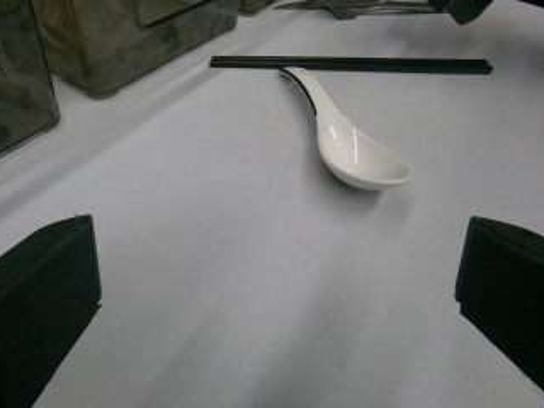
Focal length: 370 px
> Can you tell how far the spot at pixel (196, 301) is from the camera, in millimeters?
approximately 144 mm
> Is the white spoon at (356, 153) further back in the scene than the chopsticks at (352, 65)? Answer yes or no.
no
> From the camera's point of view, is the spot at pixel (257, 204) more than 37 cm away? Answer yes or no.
no
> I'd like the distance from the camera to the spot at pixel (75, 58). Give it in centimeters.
approximately 19.5 cm
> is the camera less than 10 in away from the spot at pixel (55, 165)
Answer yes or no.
yes
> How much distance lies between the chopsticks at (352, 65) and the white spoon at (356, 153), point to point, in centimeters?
approximately 11.7 cm
